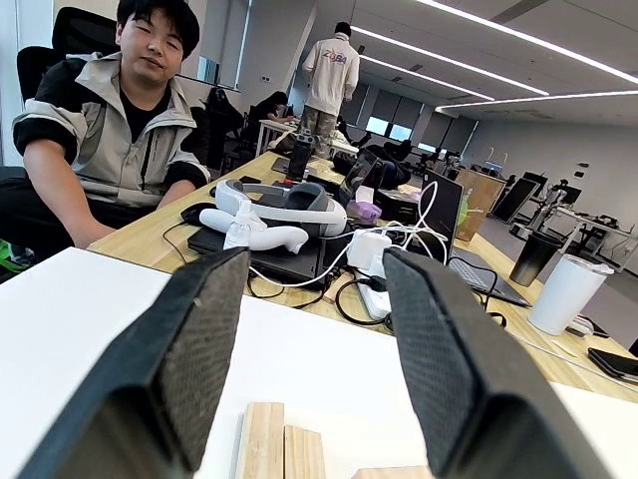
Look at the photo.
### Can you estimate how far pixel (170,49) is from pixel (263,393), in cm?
91 cm

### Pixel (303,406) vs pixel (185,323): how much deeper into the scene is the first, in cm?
26 cm

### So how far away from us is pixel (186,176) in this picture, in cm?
91 cm

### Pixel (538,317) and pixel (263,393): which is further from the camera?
pixel (538,317)

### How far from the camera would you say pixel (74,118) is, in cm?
75 cm

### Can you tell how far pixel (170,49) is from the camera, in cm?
81 cm

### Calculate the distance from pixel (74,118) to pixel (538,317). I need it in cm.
123 cm

